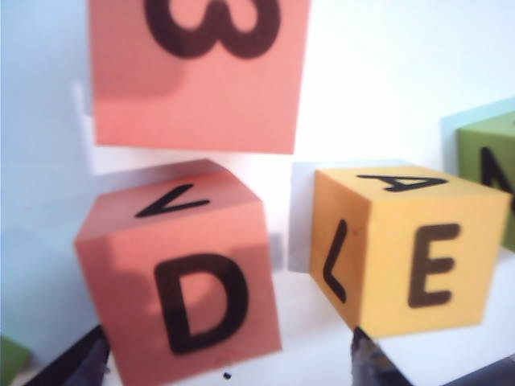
Adding atmospheric haze in post, where far objects fade toward gray, which of the green cube at (485, 141) or the coral block at (174, 256) would keep more of its original color?
Answer: the coral block
For the yellow alligator block at (406, 239) to come early in a sideways sweep across the picture, which side should the sweep start on, right or left?
Answer: right
If someone at the camera is told to take the leftmost of the two, which do they pick, the yellow alligator block at (406, 239) or the coral block at (174, 256)?
Answer: the coral block
Does nudging the coral block at (174, 256) toward the right edge of the picture mean closing in on the green cube at (485, 141) sideways?
Answer: yes
